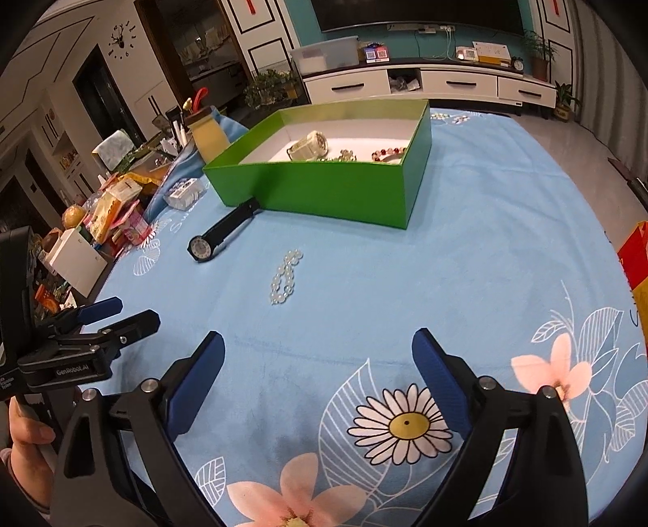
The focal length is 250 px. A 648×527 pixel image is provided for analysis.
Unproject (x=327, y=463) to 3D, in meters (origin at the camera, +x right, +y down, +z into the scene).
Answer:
(0.005, 0.133, 0.127)

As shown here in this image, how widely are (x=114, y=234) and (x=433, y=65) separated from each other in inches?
76.19

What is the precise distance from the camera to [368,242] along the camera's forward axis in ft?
0.783

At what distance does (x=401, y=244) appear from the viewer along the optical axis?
226 millimetres

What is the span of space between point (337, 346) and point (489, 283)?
137 millimetres

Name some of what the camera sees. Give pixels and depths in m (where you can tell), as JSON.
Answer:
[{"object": "bracelet", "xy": [286, 278]}, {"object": "box", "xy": [324, 191], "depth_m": 0.244}, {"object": "cream watch", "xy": [310, 146], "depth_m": 0.346}]

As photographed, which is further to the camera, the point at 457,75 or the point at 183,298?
the point at 457,75

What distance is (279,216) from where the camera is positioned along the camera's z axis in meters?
0.303

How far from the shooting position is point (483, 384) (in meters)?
0.066

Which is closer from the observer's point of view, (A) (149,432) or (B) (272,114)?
(A) (149,432)

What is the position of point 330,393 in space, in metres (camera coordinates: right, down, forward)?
(0.007, 0.092, 0.160)

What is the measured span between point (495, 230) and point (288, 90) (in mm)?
1980

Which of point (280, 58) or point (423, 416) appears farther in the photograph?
point (280, 58)

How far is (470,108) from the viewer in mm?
1358

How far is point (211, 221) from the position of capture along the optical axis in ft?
1.133

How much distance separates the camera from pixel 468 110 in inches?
54.44

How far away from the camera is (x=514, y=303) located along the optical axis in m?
0.156

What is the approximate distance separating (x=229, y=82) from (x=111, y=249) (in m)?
3.602
